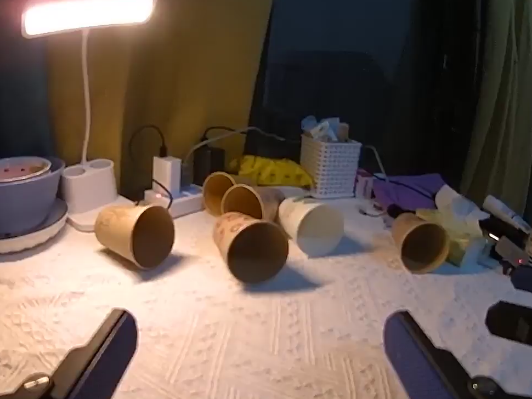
Query: Would turning the camera left swing it away from or toward the tan cup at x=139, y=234?
Result: toward
Query: Does the left side of the frame lie nearer to the tan cup than the right side does?
Result: yes
